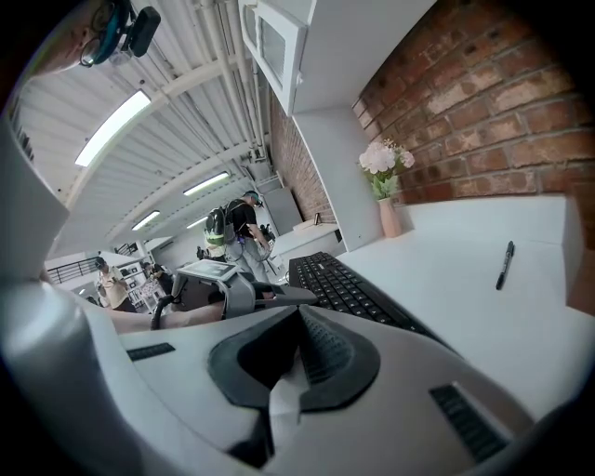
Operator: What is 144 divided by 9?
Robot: 144 divided by 9 is 16.
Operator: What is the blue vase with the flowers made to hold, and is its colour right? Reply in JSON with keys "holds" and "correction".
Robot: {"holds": "flowers", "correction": "The vase is pink, not blue."}
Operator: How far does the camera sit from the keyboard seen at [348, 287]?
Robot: About 23.7 cm.
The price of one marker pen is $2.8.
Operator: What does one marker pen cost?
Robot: One marker pen costs $2.8.
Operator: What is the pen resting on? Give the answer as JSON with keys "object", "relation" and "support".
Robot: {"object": "pen", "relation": "on", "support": "white desktop"}
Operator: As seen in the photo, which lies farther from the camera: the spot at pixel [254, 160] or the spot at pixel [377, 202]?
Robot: The spot at pixel [254, 160] sits farther back.
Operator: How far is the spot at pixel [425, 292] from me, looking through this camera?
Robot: About 17.4 cm from the camera.
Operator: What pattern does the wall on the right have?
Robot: Reddish brick pattern
